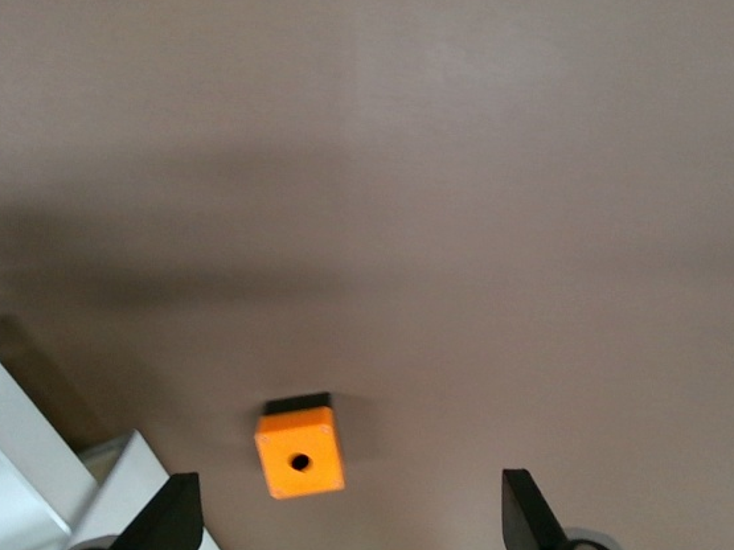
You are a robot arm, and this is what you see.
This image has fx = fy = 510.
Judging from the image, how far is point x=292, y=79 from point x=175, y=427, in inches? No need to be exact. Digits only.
15
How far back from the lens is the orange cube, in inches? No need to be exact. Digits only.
20
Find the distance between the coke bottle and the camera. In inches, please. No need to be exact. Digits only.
Not visible
